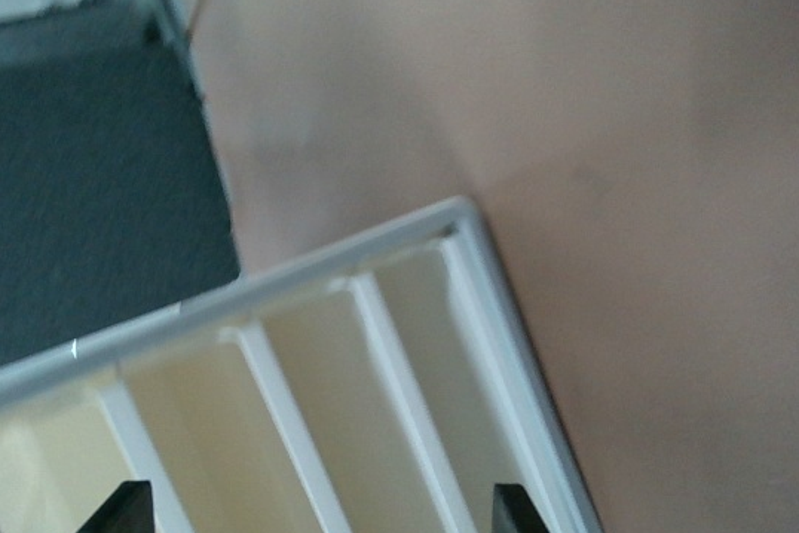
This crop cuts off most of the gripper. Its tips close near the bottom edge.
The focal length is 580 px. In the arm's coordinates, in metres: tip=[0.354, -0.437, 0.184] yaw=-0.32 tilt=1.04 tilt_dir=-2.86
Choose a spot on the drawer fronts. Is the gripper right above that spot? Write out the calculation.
Drawer fronts: pixel (309, 440)
Spot straight below the gripper: (685, 288)
Offset right in the image ~ -0.082 m
Offset up in the image ~ -0.070 m
Image right, in the arm's axes = (cos(yaw), sin(yaw)) = (cos(-0.32), sin(-0.32)) = (0.949, -0.315)
Image up, in the arm's axes = (-sin(yaw), cos(yaw)) = (0.315, 0.949)
Move = offset right * image right + offset up * image up = -0.082 * (0.949, -0.315) + (-0.070) * (0.315, 0.949) = (-0.100, -0.041) m
New position = tip + move = (0.354, -0.437) + (-0.100, -0.041) = (0.254, -0.478) m
Length of the move = sqrt((-0.100)**2 + (-0.041)**2) = 0.108 m
Lined up (within 0.02 m)? 0.108 >= 0.02, so no
